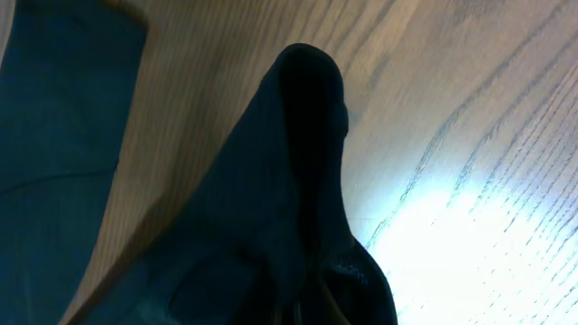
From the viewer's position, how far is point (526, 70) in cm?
19.2

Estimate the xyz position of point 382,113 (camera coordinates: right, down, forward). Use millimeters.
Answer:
(60, -32, 210)

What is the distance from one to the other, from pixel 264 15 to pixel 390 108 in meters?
0.100

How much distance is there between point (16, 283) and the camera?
291 millimetres

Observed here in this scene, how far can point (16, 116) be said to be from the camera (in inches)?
9.82

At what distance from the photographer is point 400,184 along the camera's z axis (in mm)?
219

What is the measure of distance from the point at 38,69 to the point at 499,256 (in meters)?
0.354

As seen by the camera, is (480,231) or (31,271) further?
(31,271)

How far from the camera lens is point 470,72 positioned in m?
0.196

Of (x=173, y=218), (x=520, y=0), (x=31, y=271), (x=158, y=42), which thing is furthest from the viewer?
(x=31, y=271)

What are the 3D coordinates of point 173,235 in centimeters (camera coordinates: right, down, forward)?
(-9.0, 5.7, 25.5)

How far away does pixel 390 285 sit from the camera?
0.238 meters

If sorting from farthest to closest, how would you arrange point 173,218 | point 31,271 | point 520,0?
point 31,271 → point 173,218 → point 520,0

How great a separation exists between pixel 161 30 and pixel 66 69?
0.081 m

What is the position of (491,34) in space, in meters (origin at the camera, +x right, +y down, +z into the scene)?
(0.120, -0.076, 0.190)

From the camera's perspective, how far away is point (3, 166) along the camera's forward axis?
26.2cm

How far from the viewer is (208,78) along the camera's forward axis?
22.0cm

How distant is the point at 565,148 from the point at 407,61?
11.1 centimetres

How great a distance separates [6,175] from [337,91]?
0.900 feet

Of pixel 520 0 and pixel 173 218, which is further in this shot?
pixel 173 218

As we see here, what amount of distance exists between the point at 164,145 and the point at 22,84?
0.394 feet

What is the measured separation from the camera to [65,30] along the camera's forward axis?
0.743 ft

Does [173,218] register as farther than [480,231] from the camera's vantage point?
Yes
